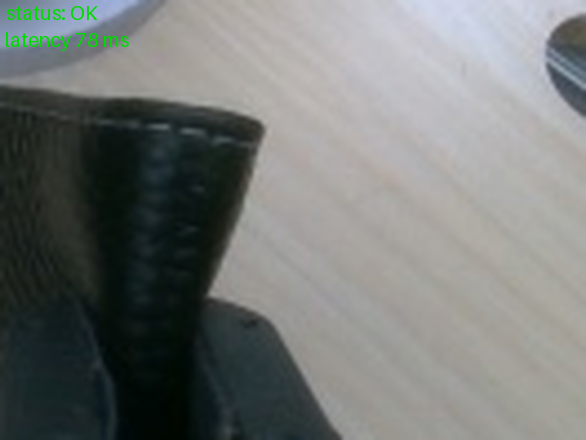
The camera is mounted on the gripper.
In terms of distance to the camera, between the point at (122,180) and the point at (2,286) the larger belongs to the point at (2,286).
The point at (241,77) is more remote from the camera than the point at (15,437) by 25.3 centimetres.
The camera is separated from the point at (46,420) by 7.9 centimetres.
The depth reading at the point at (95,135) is 10.1 centimetres.
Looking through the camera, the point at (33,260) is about 11.5 centimetres away.
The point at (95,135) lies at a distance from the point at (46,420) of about 3.4 centimetres.
